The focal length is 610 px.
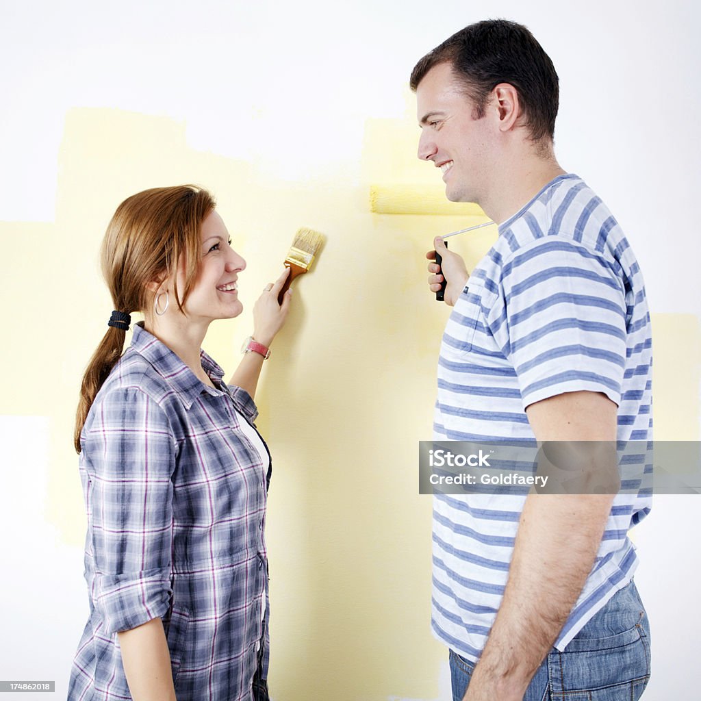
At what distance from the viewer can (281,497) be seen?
56.8 inches

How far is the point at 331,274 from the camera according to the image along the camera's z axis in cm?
143

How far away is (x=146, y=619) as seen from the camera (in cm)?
93

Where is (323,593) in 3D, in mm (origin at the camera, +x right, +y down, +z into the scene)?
(-64, 576, 1440)

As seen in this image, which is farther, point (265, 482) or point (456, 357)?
point (265, 482)

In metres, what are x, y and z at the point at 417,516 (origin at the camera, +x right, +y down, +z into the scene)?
(0.16, 0.39, 1.43)

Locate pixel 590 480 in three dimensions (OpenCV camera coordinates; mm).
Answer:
(301, 163, 763)

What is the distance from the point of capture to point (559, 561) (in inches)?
30.2

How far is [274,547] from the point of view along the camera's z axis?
1.44 m

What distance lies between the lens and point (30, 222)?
1441 mm

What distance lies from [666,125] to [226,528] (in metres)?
1.32

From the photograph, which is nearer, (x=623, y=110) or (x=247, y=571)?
(x=247, y=571)

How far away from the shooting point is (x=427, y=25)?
4.57ft

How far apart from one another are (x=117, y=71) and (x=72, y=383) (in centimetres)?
74

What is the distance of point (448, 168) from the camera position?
109 cm

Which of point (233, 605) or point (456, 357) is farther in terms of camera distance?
point (233, 605)

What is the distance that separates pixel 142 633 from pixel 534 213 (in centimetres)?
86

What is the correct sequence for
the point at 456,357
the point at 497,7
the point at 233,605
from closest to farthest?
the point at 456,357 < the point at 233,605 < the point at 497,7

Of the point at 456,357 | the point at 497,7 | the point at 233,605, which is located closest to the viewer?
the point at 456,357

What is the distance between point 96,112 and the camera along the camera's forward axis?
4.70ft

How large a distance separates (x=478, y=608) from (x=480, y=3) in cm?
128

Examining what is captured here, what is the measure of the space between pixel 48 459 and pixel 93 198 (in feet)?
2.06

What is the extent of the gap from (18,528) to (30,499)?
0.25 ft
